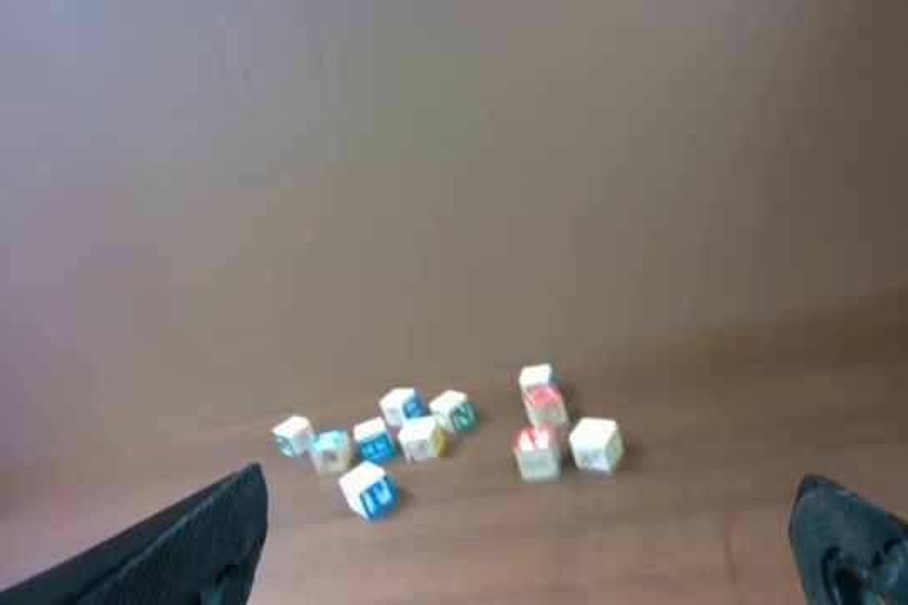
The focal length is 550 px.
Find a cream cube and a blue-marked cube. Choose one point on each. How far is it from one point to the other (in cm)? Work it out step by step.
Cream cube: at (596, 444), depth ≈ 43.2 cm
Blue-marked cube: at (369, 489), depth ≈ 45.6 cm
Difference in the image plane ≈ 19.2 cm
Depth difference = 45.6 - 43.2 = 2.4 cm
Distance = √(difference in the image plane² + depth difference²) = √(19.2² + 2.4²) = 19.3 cm
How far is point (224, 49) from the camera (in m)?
0.55
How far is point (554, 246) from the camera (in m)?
0.60
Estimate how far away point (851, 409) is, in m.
0.43
